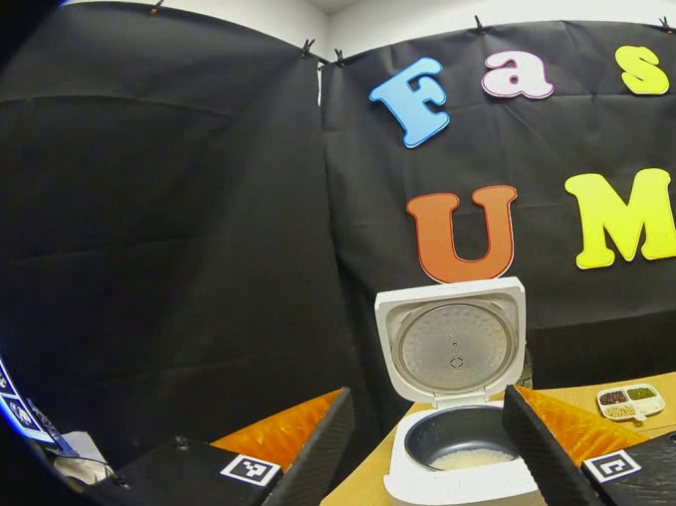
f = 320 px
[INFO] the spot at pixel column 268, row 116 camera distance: 82.3 cm
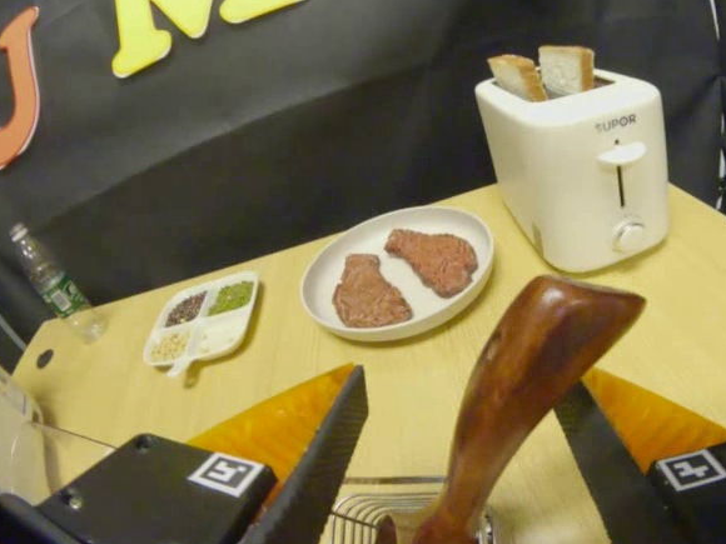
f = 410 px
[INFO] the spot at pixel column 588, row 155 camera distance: 22.8 cm
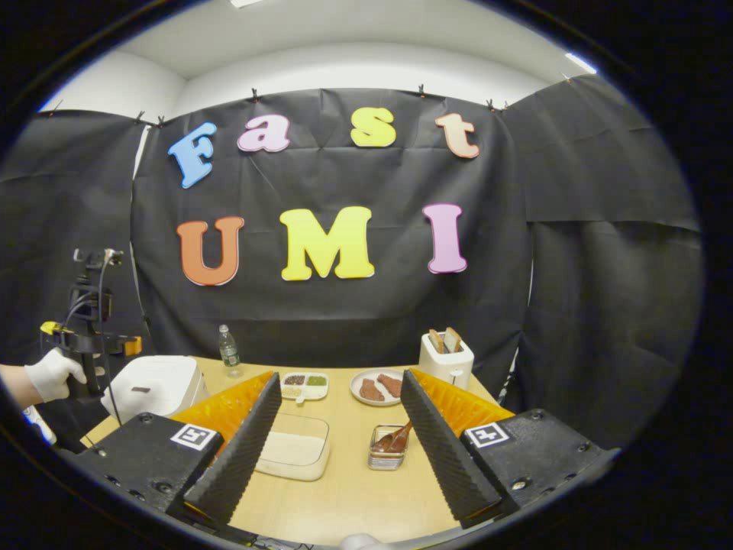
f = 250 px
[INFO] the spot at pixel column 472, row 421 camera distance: 7.9 cm
